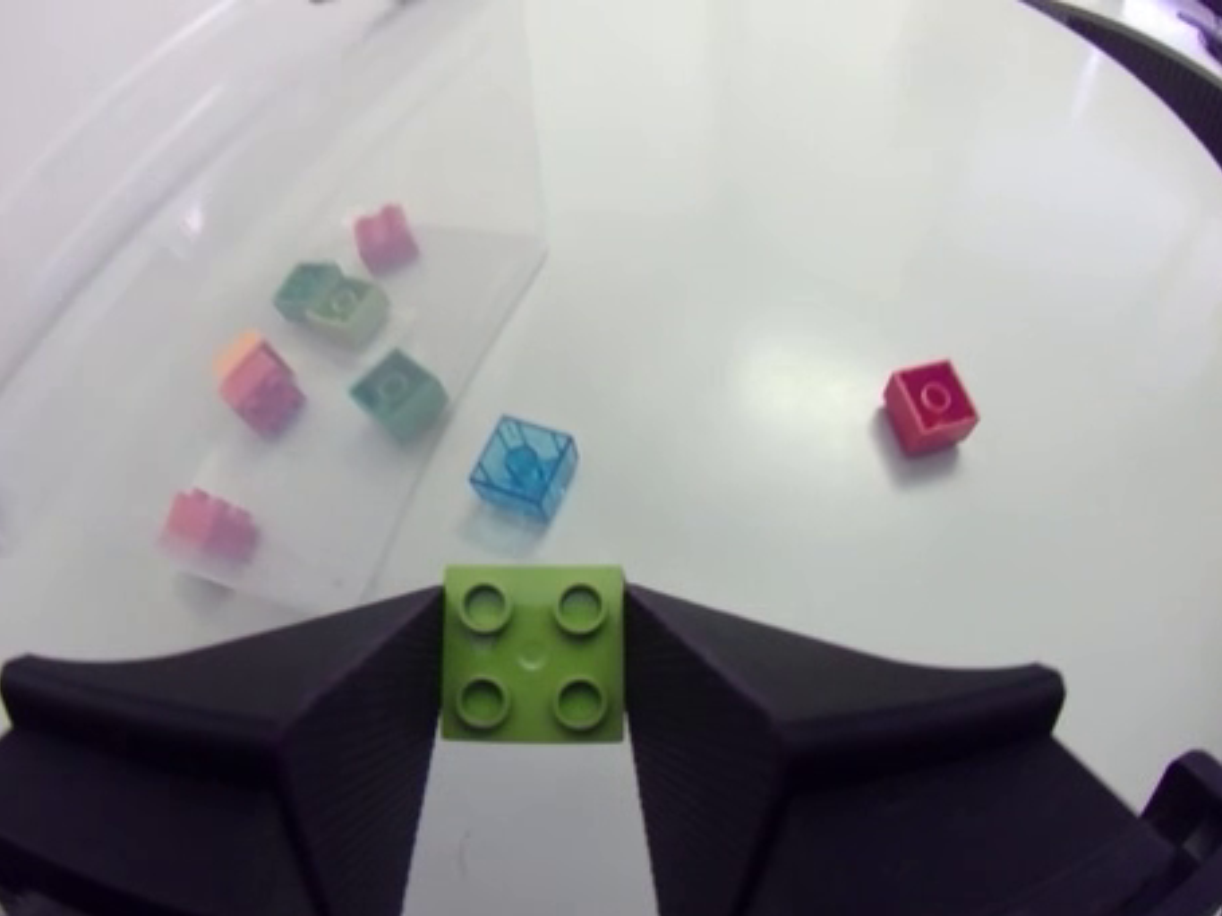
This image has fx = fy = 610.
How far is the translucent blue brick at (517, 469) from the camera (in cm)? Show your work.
Real size: about 3.8 cm
Edge pixels: (481, 451), (565, 493)
Size in the image = sqrt((565 - 481)^2 + (493 - 451)^2) = 94 px
Distance = focal length * real size / size in the image = 610 * 3.8 / 94 = 24.7 cm
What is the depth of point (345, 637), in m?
0.071
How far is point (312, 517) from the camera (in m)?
0.200
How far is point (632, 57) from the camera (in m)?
0.432
